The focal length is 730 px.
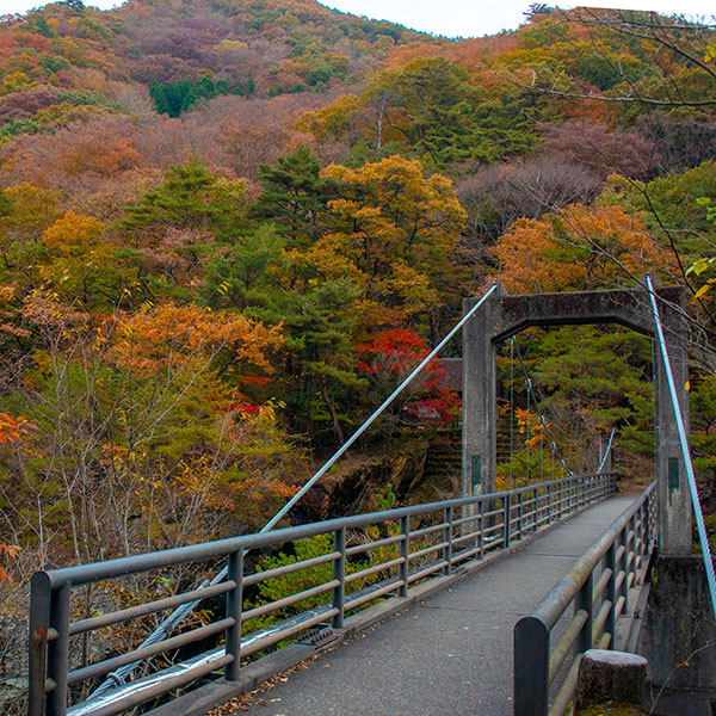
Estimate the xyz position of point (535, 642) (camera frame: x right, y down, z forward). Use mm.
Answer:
(563, 904, 2334)

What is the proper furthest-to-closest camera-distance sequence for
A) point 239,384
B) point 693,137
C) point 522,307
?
point 693,137 > point 239,384 > point 522,307

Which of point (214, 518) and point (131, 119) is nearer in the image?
point (214, 518)

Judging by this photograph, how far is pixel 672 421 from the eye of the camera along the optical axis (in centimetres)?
1223

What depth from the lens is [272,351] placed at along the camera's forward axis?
26.4 meters

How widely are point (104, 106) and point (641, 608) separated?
51.6m

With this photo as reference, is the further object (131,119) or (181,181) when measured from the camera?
(131,119)

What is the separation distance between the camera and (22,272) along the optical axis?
26.1m

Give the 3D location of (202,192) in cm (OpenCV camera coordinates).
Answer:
(-678, -720, 3200)

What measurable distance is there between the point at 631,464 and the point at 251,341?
17728 mm

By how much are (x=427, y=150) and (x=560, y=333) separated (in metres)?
20.4

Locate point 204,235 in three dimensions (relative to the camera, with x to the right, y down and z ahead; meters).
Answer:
(-5.93, -4.73, 28.44)

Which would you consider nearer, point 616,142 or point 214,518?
point 214,518

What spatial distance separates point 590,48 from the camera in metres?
3.74

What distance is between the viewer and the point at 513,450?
30.2 metres

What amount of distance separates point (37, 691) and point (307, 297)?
22960 millimetres

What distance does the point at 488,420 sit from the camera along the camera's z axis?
1258cm

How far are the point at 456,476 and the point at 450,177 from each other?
17492mm

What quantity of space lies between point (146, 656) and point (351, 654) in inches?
84.8

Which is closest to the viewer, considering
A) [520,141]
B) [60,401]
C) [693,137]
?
[60,401]

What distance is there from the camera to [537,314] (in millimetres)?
12883

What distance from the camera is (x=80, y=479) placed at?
301 inches

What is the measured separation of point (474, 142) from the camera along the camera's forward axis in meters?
40.5
